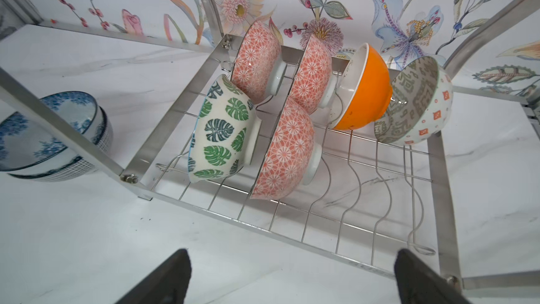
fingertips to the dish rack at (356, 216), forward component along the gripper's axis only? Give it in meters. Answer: 0.154 meters
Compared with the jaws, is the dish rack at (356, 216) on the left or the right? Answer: Right
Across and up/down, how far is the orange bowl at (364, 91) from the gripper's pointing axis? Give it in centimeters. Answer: Right by 8.2 centimeters / up by 3.0 centimeters
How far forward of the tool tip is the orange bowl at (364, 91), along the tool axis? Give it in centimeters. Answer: 18.1 centimeters
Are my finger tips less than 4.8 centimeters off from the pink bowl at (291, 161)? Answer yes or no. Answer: No
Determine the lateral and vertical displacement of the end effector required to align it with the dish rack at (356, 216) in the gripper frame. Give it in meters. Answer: Right by 0.086 meters / down by 0.124 meters
